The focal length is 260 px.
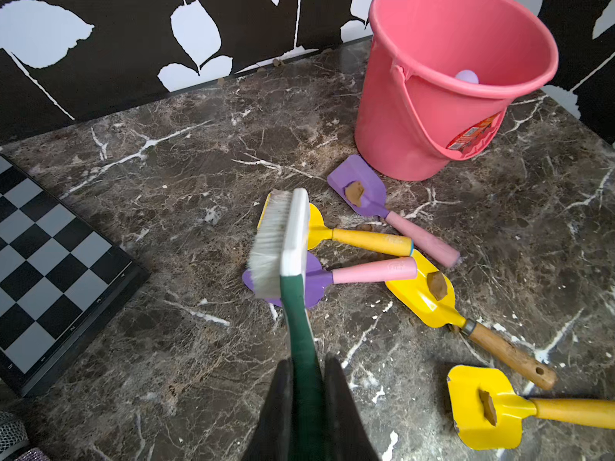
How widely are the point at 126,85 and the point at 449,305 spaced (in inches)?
23.51

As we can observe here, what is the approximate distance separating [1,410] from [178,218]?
0.799 feet

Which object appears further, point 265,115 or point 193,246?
point 265,115

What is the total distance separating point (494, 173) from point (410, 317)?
29.1cm

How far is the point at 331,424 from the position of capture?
6.8 centimetres

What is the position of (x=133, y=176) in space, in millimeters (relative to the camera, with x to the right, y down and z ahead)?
(-257, -75, 376)

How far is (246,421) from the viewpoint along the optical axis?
271 mm

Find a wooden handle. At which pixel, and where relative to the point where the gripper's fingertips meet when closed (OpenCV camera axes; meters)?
(513, 357), offset (0.225, 0.081, 0.193)

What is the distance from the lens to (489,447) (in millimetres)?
264

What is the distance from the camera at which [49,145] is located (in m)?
0.384

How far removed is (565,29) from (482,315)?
0.616m

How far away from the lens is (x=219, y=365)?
28.8cm

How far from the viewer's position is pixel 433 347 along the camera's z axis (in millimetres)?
317

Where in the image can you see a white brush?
(283, 239)

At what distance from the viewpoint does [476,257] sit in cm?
37.3

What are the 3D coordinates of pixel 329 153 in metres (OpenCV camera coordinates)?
(0.036, -0.121, 0.427)

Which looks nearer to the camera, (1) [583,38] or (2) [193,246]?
(2) [193,246]

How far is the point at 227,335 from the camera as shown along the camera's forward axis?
0.301 m

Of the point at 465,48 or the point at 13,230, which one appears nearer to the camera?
the point at 13,230
